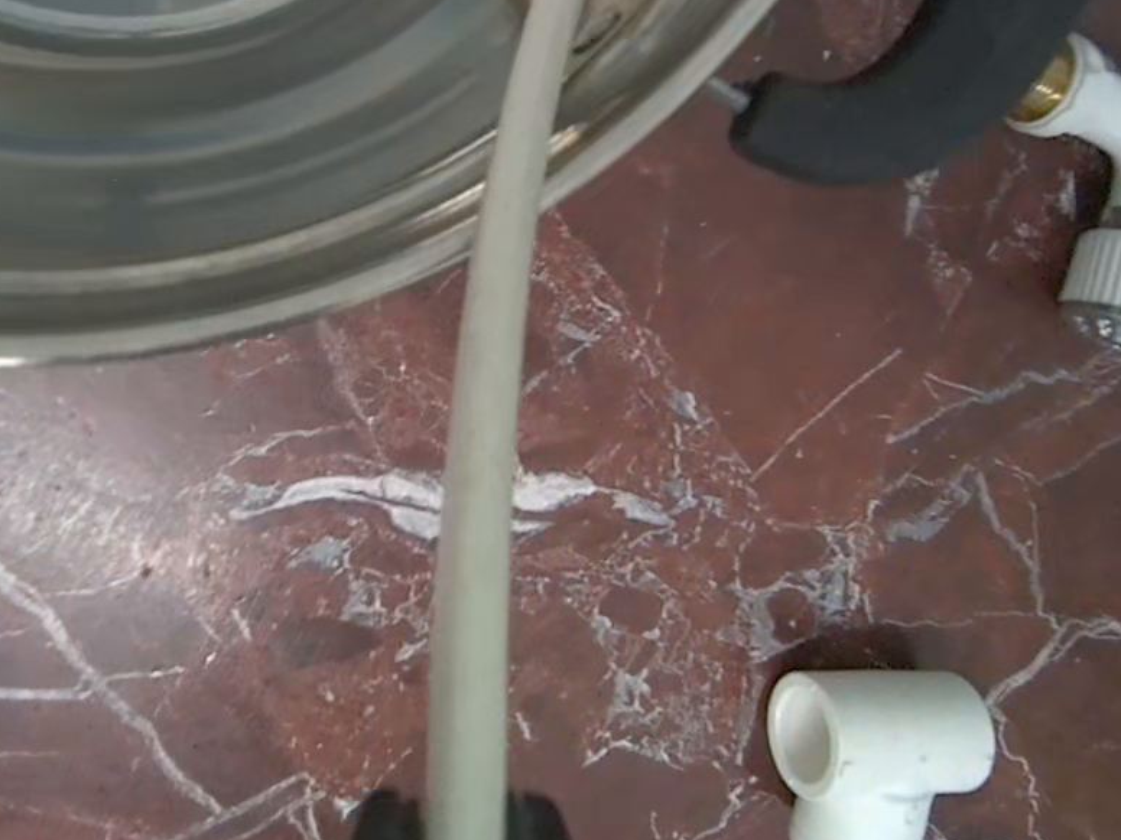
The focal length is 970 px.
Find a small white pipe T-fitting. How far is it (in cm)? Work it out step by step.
Location: (879, 741)
Edges: (789, 785), (978, 785)
Span in pixels = 978 - 789 = 189 px
Actual span ≈ 6.0 cm
Distance from the camera = focal length × actual span / span in pixels = 970 × 6.0 / 189 = 30.8 cm
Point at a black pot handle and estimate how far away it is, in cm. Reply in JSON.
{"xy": [868, 127], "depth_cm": 14.3}
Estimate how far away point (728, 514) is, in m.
0.30
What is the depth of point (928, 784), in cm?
29.6
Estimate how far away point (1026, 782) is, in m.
0.36
